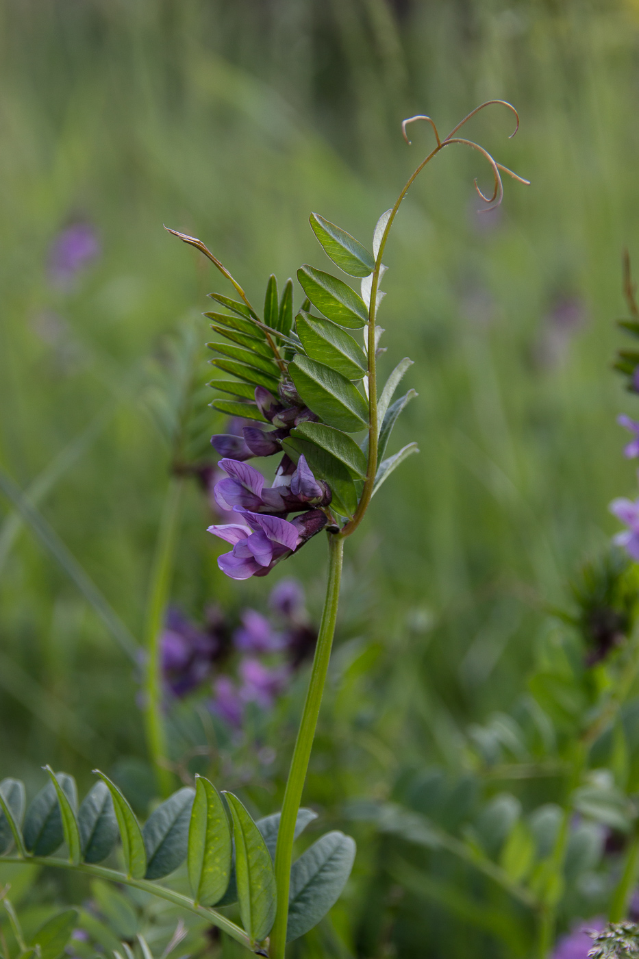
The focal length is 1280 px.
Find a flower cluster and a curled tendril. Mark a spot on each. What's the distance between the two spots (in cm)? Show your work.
Flower cluster: at (262, 500), depth ≈ 15.0 cm
Curled tendril: at (477, 146), depth ≈ 14.8 cm
Gap across the image ≈ 4.8 cm
Depth gap = 15.0 - 14.8 = 0.2 cm
Total distance = √(gap across the image² + depth gap²) = √(4.8² + 0.2²) = 4.8 cm
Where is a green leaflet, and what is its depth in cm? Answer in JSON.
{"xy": [253, 873], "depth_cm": 15.2}
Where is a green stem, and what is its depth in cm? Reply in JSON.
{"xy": [155, 633], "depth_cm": 22.2}
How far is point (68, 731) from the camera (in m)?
0.32
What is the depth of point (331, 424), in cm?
15.3
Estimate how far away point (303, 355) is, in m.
0.15
